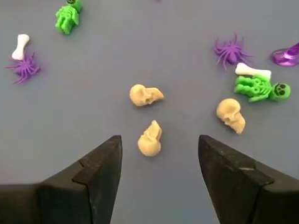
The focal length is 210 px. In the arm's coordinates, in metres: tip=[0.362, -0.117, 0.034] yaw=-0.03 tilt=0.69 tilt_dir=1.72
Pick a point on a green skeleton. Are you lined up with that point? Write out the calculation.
Green skeleton: pixel (261, 89)
Going straight down, the gripper lands at: (164, 154)
Gap right in the picture ≈ 0.069 m
Gap up in the picture ≈ 0.042 m
Picture right, in the arm's axes = (cos(yaw), sin(yaw)) = (cos(-0.03), sin(-0.03)) = (1.000, -0.030)
Picture up, in the arm's axes = (-sin(yaw), cos(yaw)) = (0.030, 1.000)
Move = gap right · picture right + gap up · picture up = 0.069 · (1.000, -0.030) + 0.042 · (0.030, 1.000) = (0.070, 0.040) m
Target = tip + move = (0.362, -0.117) + (0.070, 0.040) = (0.432, -0.077) m
Length of the move = √(0.070² + 0.040²) = 0.081 m
Lined up (within 0.02 m)? 0.081 ≥ 0.02, so no
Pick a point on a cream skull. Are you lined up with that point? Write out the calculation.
Cream skull: pixel (149, 139)
Going straight down, the gripper lands at: (164, 154)
Gap right in the picture ≈ -0.010 m
Gap up in the picture ≈ 0.010 m
Picture right, in the arm's axes = (cos(yaw), sin(yaw)) = (cos(-0.03), sin(-0.03)) = (1.000, -0.030)
Picture up, in the arm's axes = (-sin(yaw), cos(yaw)) = (0.030, 1.000)
Move = gap right · picture right + gap up · picture up = -0.010 · (1.000, -0.030) + 0.010 · (0.030, 1.000) = (-0.010, 0.010) m
Target = tip + move = (0.362, -0.117) + (-0.010, 0.010) = (0.352, -0.107) m
Length of the move = √((-0.010)² + 0.010²) = 0.014 m
Lined up (within 0.02 m)? 0.014 < 0.02, so yes
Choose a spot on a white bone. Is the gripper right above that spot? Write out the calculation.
White bone: pixel (253, 70)
Going straight down, the gripper lands at: (164, 154)
Gap right in the picture ≈ 0.067 m
Gap up in the picture ≈ 0.059 m
Picture right, in the arm's axes = (cos(yaw), sin(yaw)) = (cos(-0.03), sin(-0.03)) = (1.000, -0.030)
Picture up, in the arm's axes = (-sin(yaw), cos(yaw)) = (0.030, 1.000)
Move = gap right · picture right + gap up · picture up = 0.067 · (1.000, -0.030) + 0.059 · (0.030, 1.000) = (0.069, 0.057) m
Target = tip + move = (0.362, -0.117) + (0.069, 0.057) = (0.431, -0.060) m
Length of the move = √(0.069² + 0.057²) = 0.089 m
Lined up (within 0.02 m)? 0.089 ≥ 0.02, so no
